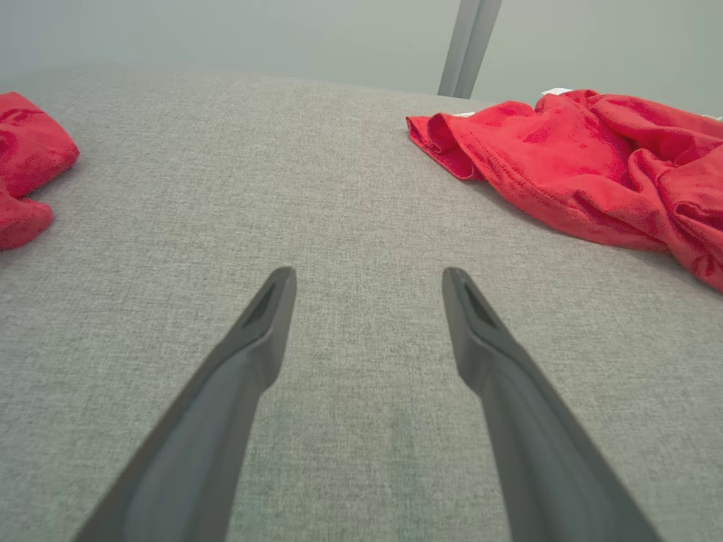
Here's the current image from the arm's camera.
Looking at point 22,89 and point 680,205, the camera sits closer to point 680,205.
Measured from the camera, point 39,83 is 28.9 cm away.
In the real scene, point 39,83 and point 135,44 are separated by 38.1 cm, point to point.
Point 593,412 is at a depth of 15.5 cm.
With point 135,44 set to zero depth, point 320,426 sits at -44.2 cm.
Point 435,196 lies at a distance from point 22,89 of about 34.3 cm.
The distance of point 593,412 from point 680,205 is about 14.0 cm.
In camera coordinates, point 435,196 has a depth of 23.5 cm.
